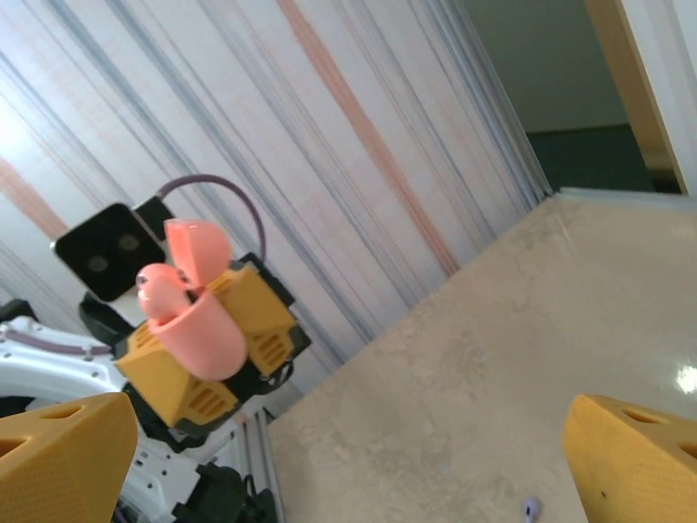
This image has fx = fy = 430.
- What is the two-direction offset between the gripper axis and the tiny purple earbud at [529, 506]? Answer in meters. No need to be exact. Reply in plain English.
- Move 0.17 m right and 0.32 m down.
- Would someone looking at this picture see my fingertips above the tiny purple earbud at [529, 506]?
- Yes.
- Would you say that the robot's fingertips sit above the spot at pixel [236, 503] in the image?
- Yes.
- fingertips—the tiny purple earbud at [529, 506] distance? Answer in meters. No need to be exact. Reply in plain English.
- That's about 0.41 m.
